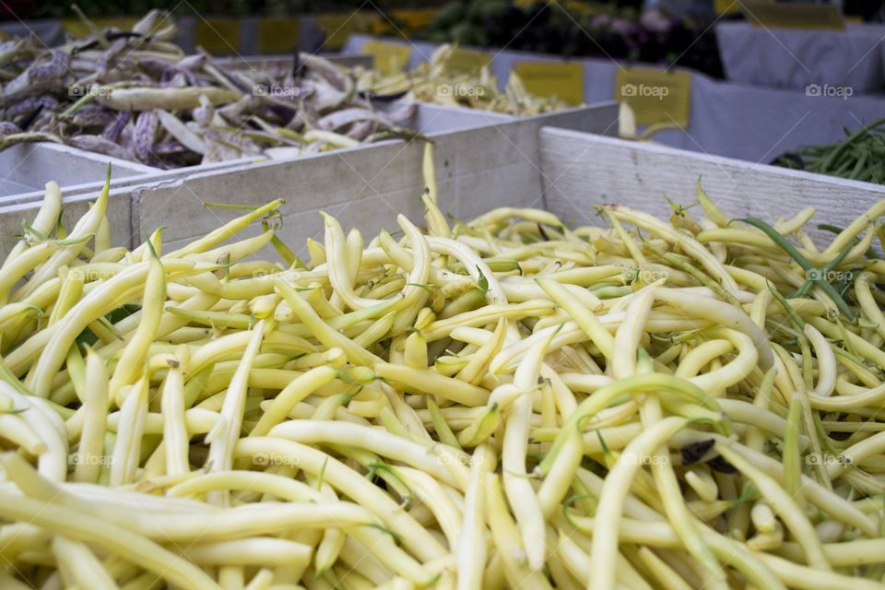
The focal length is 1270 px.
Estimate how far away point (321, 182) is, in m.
1.515
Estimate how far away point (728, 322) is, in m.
1.201
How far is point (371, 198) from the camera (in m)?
1.565
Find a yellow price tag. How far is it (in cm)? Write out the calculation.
Pixel: (654, 94)
Edge pixels: (615, 81), (690, 105)
Size in pixels = sqrt((690 - 615)**2 + (105 - 81)**2) = 79 px
Actual size ~ 13.0 cm
Distance = focal length * actual size / size in pixels = 1270 * 13.0 / 79 = 209.0 cm
